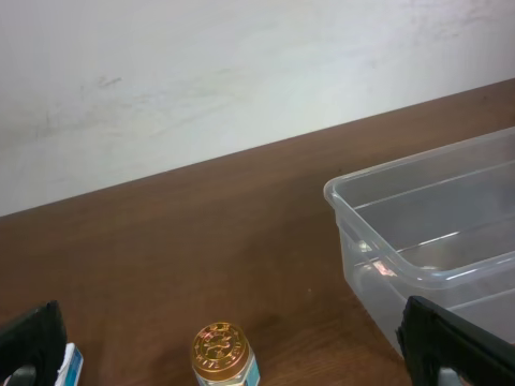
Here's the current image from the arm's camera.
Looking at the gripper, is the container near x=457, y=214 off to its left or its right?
For the container near x=457, y=214, it's right.

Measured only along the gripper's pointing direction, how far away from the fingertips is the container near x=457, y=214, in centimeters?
Approximately 22.4 cm.

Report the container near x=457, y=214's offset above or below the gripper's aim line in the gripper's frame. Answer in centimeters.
Shift 9.5 cm down.

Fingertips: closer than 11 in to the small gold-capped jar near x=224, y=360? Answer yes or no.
Yes

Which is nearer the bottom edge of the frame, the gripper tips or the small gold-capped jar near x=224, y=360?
The small gold-capped jar near x=224, y=360 is closer to the bottom edge than the gripper tips.

